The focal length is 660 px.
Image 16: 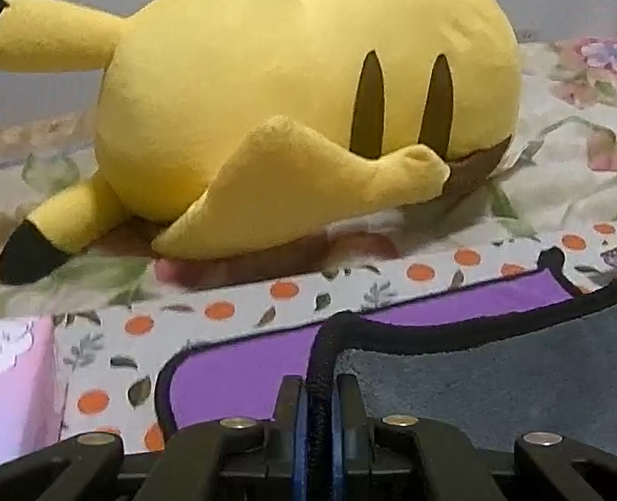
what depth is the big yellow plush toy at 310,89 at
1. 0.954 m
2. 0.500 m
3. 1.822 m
2
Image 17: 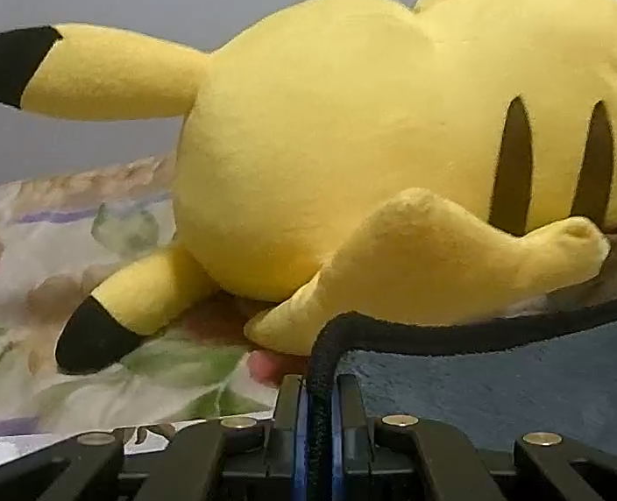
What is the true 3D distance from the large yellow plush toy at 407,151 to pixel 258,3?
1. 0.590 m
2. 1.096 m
2
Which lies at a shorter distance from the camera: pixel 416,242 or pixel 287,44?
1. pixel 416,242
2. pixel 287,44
1
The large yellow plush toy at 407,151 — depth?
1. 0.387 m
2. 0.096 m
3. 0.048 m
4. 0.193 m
1
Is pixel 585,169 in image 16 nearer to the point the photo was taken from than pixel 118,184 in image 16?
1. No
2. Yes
1
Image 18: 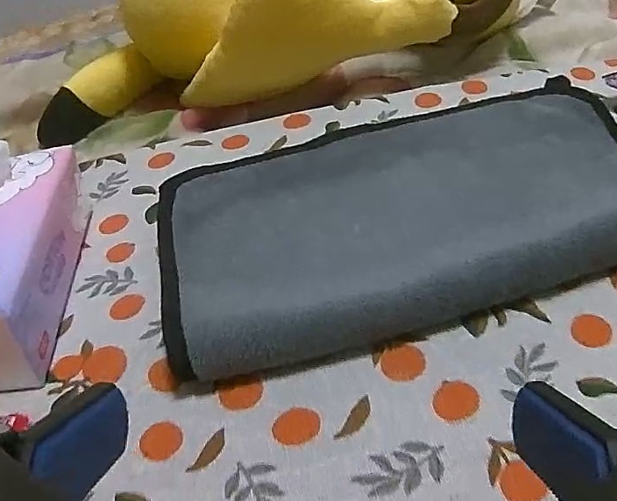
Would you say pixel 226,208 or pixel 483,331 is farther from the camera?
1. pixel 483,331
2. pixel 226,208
2
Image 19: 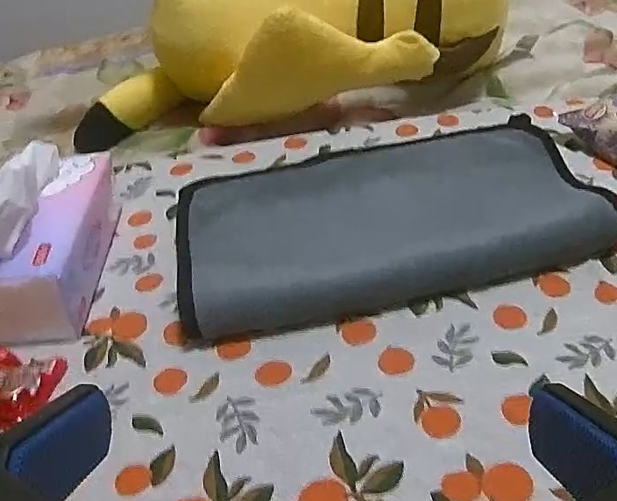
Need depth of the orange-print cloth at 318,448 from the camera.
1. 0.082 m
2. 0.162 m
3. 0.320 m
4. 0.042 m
3
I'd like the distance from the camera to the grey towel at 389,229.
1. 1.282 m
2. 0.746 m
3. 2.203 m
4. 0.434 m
4
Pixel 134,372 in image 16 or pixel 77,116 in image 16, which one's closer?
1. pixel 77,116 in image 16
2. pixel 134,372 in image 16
2
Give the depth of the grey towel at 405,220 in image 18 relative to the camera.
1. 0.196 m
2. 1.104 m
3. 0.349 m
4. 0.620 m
3
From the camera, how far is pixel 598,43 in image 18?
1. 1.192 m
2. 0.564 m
2
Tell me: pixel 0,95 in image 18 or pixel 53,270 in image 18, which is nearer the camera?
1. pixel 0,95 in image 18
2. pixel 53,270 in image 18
2
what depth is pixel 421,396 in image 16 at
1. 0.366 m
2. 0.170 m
2
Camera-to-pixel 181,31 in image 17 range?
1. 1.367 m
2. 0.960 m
1
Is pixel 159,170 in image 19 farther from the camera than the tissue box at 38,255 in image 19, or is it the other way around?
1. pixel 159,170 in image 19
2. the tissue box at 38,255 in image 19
1
